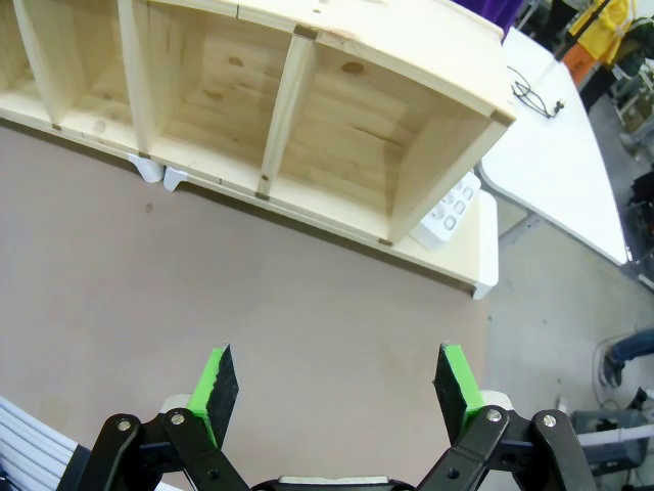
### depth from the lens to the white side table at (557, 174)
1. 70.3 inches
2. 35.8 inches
2.

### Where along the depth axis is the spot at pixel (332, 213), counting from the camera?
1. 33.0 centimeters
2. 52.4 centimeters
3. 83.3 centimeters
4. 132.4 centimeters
2.

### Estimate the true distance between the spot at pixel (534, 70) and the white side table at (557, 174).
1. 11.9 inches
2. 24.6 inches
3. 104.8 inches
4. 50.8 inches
2.

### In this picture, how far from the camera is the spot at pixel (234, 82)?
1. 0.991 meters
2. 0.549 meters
2.

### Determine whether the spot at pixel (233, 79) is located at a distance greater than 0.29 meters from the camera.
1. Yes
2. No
1.

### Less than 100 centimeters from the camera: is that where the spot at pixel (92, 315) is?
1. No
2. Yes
2.

